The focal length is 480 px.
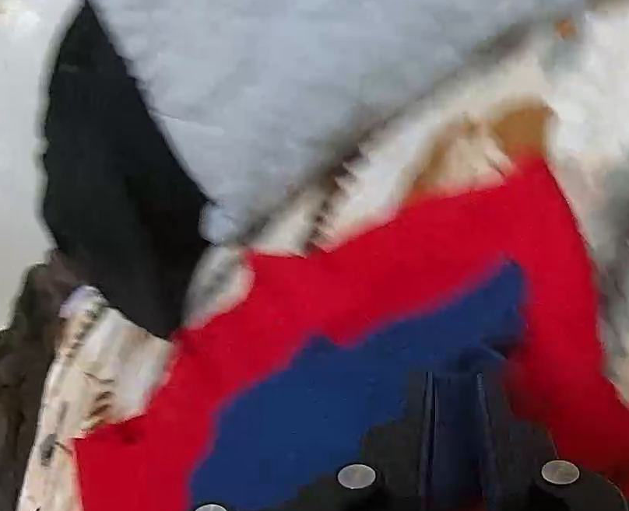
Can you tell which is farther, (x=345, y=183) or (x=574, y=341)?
(x=345, y=183)

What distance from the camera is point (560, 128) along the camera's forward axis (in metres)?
0.22

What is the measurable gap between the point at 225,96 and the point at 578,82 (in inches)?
10.48

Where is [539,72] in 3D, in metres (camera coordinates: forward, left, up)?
(0.269, -0.140, 0.121)

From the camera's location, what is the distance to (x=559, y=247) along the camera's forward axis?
0.551ft

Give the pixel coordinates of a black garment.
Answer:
(115, 184)

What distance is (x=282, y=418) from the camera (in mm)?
222

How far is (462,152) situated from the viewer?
27.7cm

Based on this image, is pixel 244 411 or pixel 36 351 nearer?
pixel 244 411

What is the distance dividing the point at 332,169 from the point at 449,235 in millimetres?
195

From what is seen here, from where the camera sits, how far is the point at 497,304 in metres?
0.17

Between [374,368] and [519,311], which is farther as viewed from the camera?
[374,368]

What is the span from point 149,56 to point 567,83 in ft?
1.15

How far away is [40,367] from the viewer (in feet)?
2.30

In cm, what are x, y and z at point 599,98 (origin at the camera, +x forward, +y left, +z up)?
(21.4, -14.8, 8.7)

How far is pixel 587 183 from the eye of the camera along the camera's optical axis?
191mm

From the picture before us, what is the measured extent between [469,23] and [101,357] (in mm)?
574

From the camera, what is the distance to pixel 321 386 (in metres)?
0.22
